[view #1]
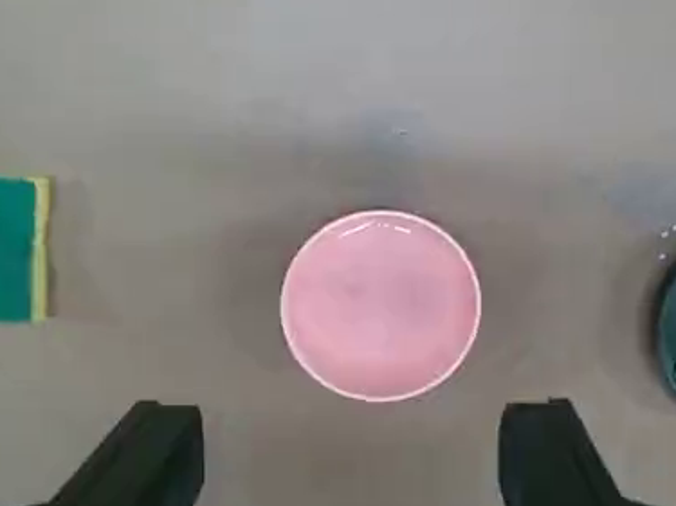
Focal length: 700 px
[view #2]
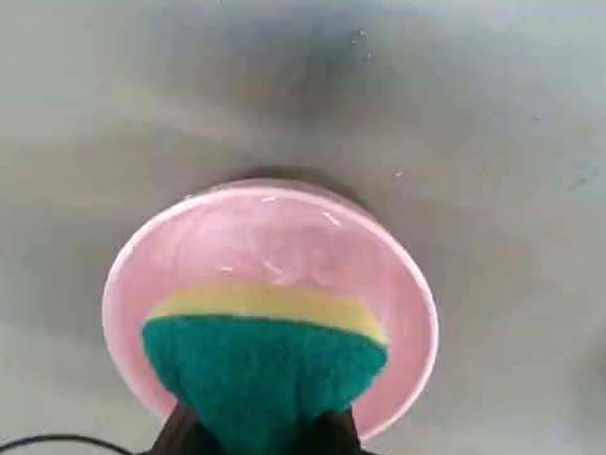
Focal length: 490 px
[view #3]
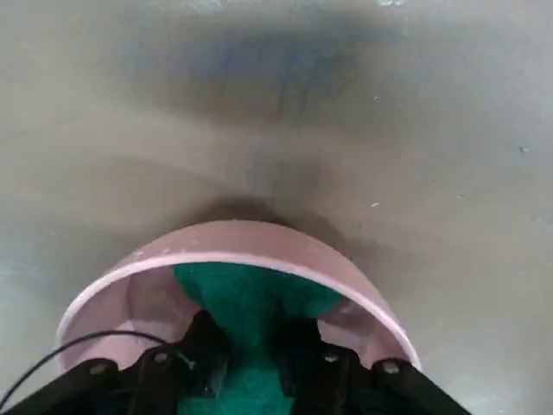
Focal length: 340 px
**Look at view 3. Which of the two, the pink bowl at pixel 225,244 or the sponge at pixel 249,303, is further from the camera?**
The sponge.

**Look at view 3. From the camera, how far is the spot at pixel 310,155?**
13.4cm.

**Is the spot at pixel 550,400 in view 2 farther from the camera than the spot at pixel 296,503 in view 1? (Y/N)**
N.

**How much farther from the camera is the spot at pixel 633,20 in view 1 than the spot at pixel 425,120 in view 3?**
34.2cm.

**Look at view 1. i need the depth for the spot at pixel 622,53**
47.2cm.

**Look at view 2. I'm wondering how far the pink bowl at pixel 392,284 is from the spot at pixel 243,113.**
9.7cm.

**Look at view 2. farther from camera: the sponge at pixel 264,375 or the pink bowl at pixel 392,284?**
The pink bowl.

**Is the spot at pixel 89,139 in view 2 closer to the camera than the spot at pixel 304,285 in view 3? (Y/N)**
N.

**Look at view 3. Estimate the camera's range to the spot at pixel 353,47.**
11.4cm.

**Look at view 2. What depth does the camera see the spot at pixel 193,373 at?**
12.0cm.

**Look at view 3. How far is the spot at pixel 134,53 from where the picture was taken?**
11.9cm.

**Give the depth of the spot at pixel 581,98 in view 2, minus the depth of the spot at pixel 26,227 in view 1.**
-31.9cm.

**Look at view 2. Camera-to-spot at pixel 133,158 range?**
21.8cm.

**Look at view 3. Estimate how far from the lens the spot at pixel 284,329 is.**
12.4cm.

